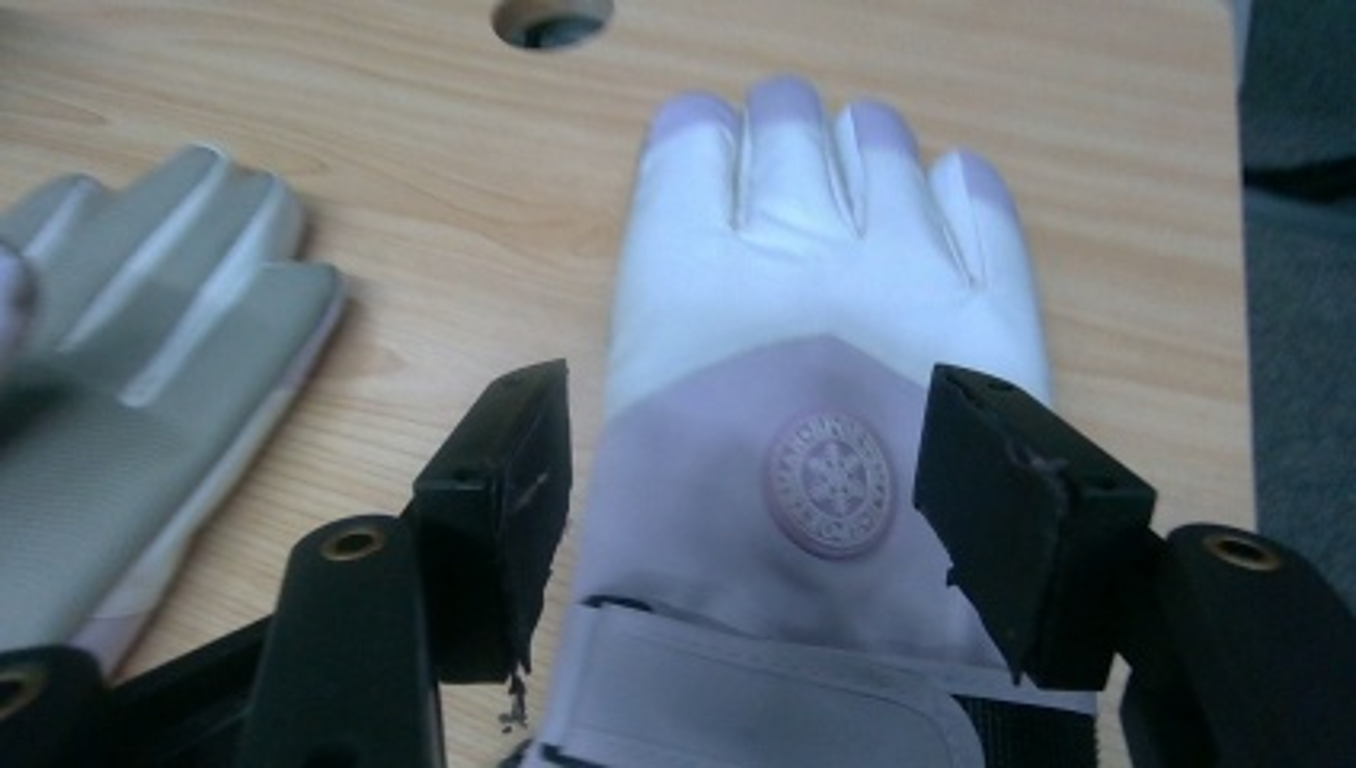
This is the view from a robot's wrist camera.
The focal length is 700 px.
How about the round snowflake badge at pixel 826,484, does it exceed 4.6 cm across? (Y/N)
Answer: N
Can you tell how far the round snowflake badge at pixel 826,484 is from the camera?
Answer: 14.2 cm
